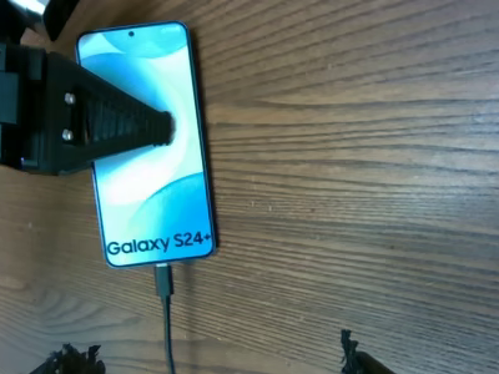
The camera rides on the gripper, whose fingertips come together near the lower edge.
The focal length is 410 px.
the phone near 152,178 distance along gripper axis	18.6 cm
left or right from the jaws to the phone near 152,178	Left
